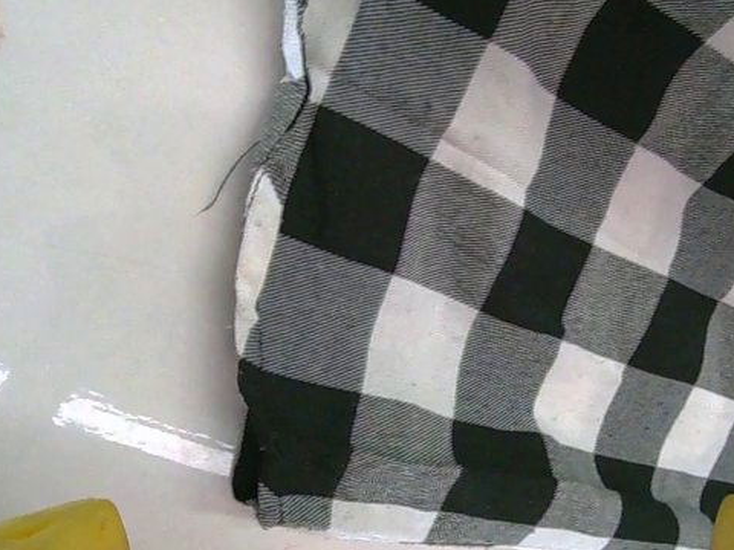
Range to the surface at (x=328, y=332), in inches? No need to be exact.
8 in.
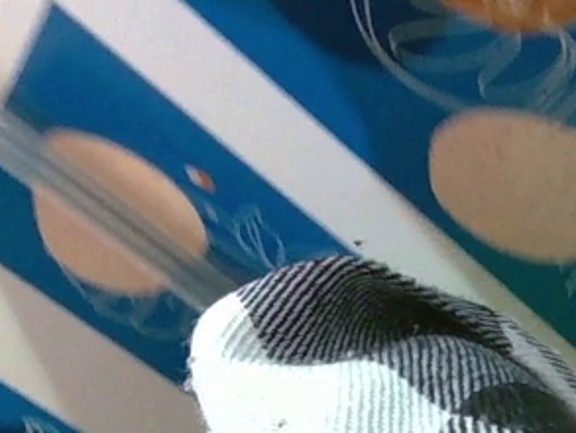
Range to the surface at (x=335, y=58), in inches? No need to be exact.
24 in.
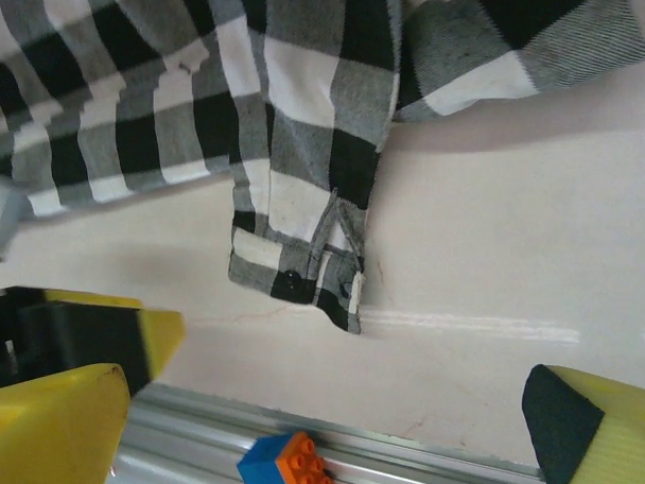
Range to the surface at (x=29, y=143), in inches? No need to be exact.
13 in.
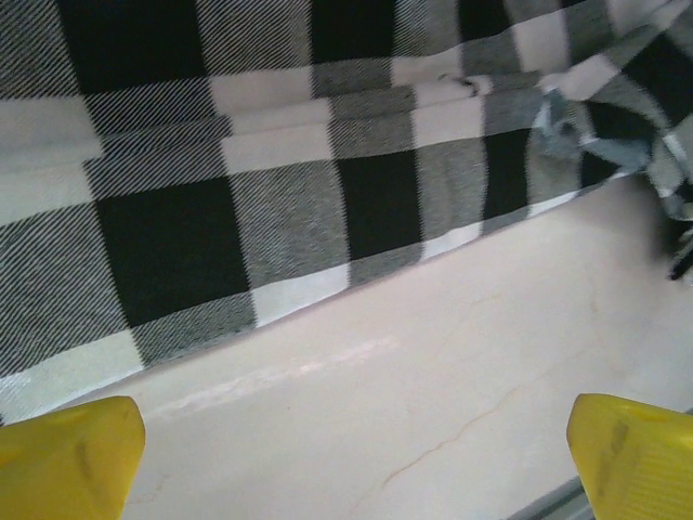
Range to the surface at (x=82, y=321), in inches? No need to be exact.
5 in.
